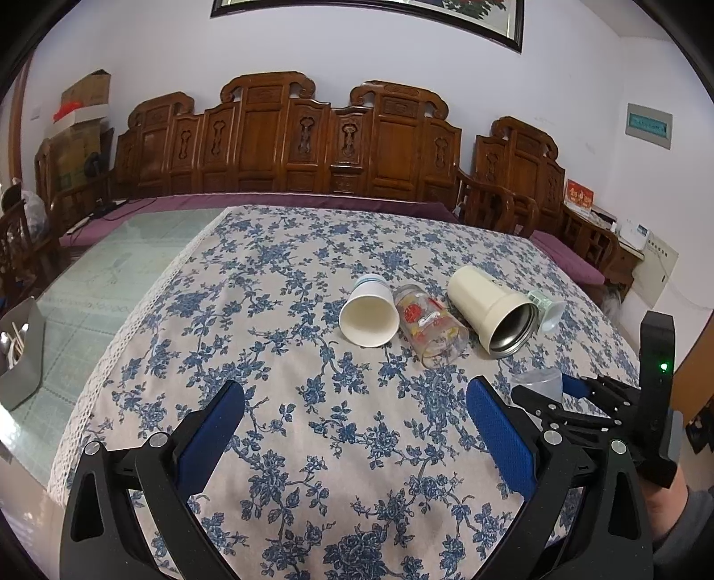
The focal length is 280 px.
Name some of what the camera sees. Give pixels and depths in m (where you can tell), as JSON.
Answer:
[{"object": "grey box", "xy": [22, 353]}, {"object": "carved wooden bench", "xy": [313, 143], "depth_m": 1.200}]

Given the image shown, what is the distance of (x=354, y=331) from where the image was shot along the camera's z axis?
329 mm

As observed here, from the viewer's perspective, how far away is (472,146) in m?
1.26

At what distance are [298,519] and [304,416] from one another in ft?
0.34

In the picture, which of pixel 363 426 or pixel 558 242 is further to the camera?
pixel 558 242

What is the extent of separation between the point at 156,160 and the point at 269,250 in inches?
54.63

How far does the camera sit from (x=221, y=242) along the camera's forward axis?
0.52m

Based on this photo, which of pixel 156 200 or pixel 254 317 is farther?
pixel 156 200

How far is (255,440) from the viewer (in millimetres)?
216

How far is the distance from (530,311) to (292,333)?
1.051ft

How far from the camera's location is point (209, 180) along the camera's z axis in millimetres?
1213

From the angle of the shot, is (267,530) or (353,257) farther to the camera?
(353,257)

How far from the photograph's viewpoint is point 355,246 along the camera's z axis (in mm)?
556

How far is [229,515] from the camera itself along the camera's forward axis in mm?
154

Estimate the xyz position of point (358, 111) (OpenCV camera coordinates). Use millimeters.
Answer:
(8, -973, 1145)

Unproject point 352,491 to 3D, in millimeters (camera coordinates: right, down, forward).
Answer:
(-4, 158, 191)

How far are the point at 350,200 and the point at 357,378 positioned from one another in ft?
3.49

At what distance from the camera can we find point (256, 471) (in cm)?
19.3
